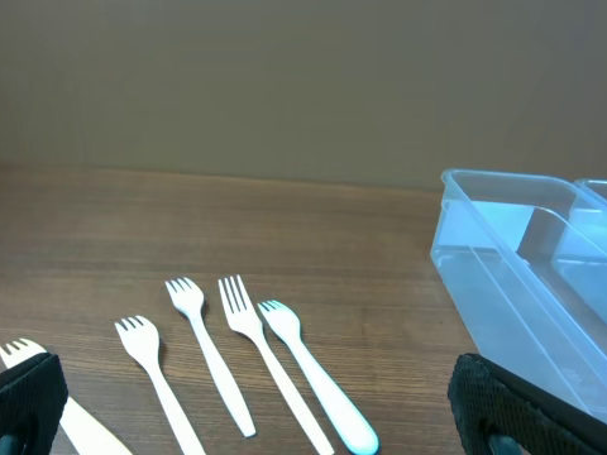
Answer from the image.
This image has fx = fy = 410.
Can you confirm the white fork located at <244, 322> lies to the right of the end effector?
no
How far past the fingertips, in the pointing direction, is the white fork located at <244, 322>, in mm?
206 mm
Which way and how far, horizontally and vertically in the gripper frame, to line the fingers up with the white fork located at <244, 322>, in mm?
left 14 mm, then down 152 mm
